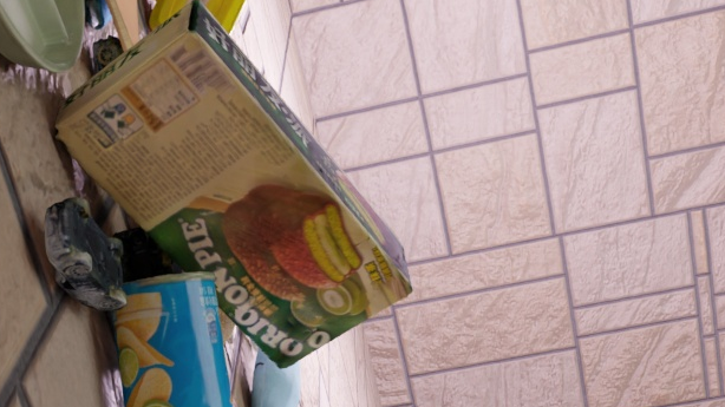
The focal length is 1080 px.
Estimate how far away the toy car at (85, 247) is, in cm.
61.7
